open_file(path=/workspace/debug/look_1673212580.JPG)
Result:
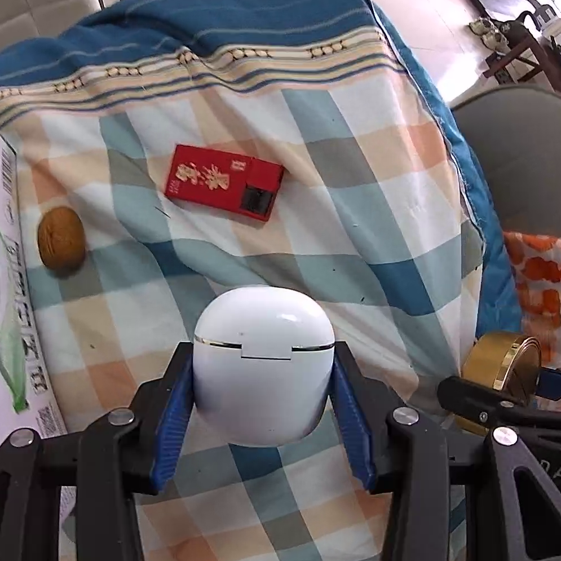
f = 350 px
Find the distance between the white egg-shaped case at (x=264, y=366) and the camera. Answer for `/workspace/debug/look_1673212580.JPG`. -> Around 93 mm
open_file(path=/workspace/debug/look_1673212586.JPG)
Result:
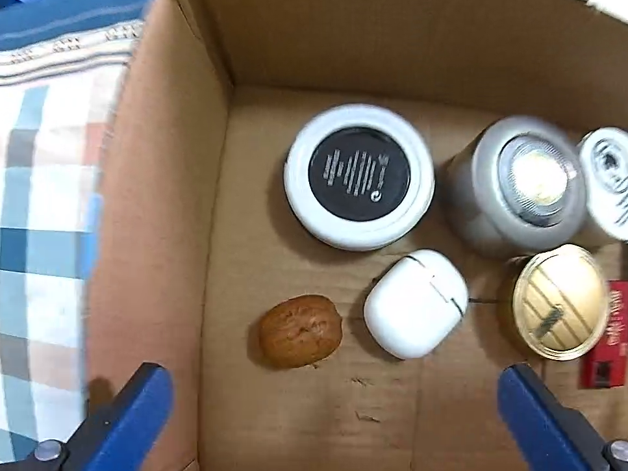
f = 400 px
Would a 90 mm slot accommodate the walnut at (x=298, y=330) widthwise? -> Yes
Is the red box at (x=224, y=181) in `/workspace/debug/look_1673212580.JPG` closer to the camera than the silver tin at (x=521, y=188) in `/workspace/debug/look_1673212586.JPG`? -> No
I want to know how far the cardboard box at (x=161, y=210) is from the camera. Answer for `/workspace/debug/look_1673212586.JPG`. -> Around 143 mm
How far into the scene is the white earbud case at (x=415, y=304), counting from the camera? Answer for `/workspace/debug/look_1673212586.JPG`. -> Around 184 mm
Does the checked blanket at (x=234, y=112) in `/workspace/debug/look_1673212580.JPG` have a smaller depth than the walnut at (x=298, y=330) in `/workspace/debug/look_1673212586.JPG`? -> No
